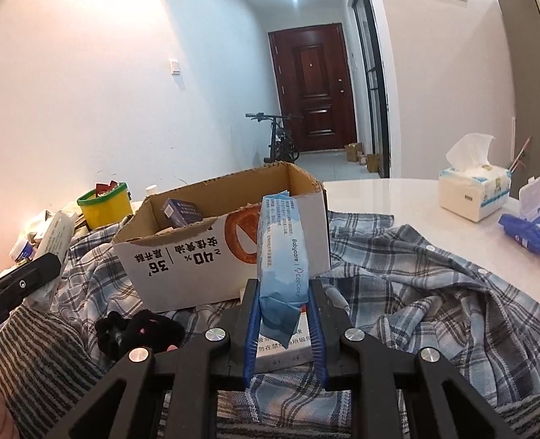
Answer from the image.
From the lens, the spot at column 270, row 66 is about 3.4 m away.
The z-distance from the camera to the spot at column 277, row 22 is 3.2 m.
Seen from the camera, the spot at column 380, row 129 lies at a depth of 2.3 m.
The estimated depth of the spot at column 279, row 14 from the camera is 3.1 m.
The straight-line distance between the blue wipes pack near column 281, row 251 and the spot at column 279, row 14 is 4.5 m.
Of the spot at column 185, row 364 and the blue wipes pack near column 281, row 251, the lower depth value goes to the spot at column 185, row 364.
From the viewpoint of this photo, the spot at column 149, row 259 is 0.2 m away.
As the crow flies, the spot at column 149, row 259 to the spot at column 185, row 364 is 0.2 m.
